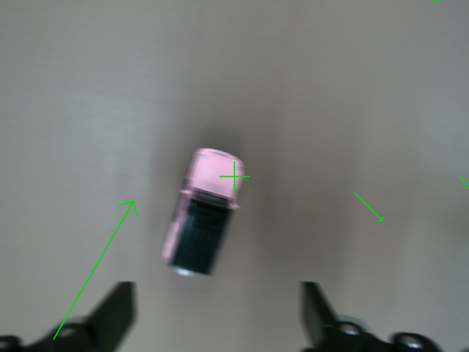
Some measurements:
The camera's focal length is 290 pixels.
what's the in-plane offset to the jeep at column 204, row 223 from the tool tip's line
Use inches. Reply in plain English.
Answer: 0.8 inches to the left and 0.4 inches up, then it's aligned.
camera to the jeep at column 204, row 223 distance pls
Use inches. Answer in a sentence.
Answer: The depth is 10.8 inches.
